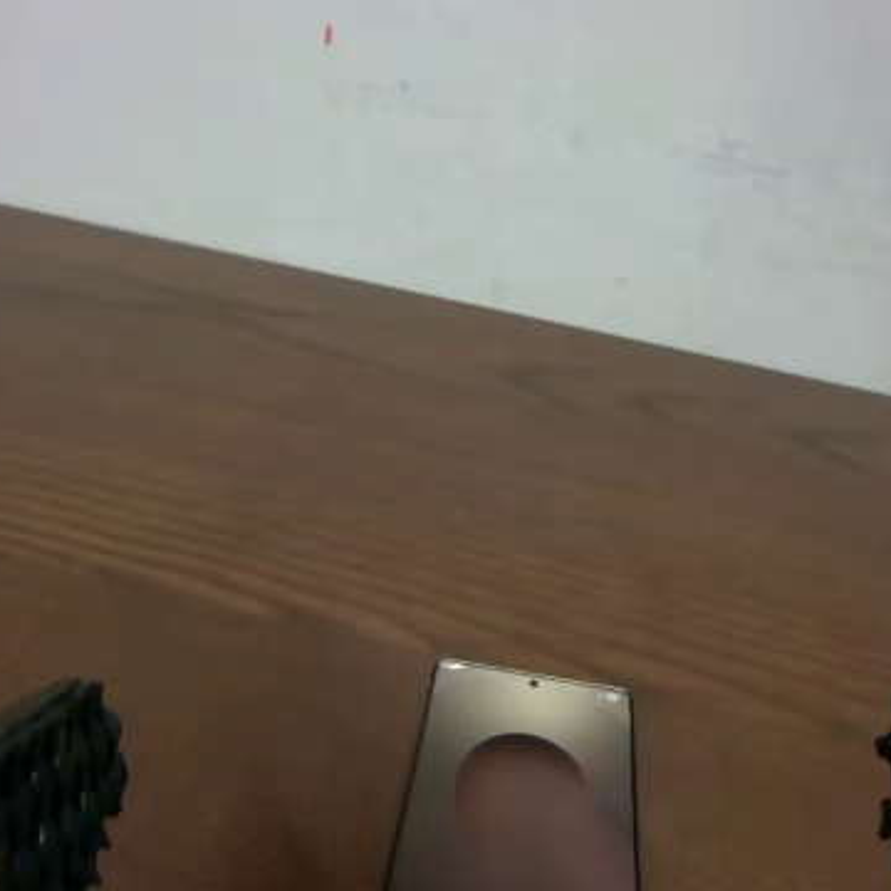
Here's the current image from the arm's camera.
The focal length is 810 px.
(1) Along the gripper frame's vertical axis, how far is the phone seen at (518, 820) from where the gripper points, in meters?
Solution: down by 0.157
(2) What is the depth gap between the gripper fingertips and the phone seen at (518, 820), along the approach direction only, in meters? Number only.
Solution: 0.114
